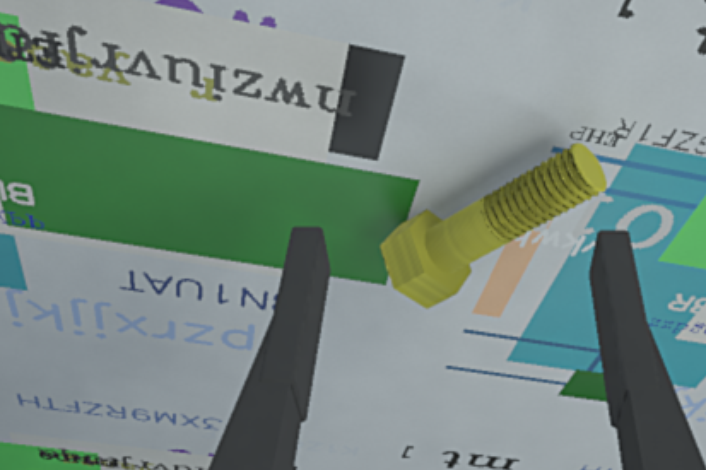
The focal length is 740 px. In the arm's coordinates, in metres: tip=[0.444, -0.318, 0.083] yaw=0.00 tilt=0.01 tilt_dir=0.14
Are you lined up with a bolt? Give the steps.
Bolt: at (486, 226)
Going straight down, the gripper lands at: (459, 166)
Error right in the picture: about 0.006 m
Error up in the picture: about -0.005 m
Picture right, in the arm's axes = (cos(yaw), sin(yaw)) = (cos(0.00), sin(0.00)) = (1.000, 0.000)
Picture up, in the arm's axes = (-sin(yaw), cos(yaw)) = (0.000, 1.000)
Move = error right * picture right + error up * picture up = 0.006 * (1.000, 0.000) + (-0.005) * (0.000, 1.000) = (0.006, -0.005) m
Target = tip + move = (0.444, -0.318) + (0.006, -0.005) = (0.450, -0.323) m
Distance to move = sqrt(0.006^2 + (-0.005)^2) = 0.008 m
Lined up (within 0.02 m)? 0.008 < 0.02, so yes
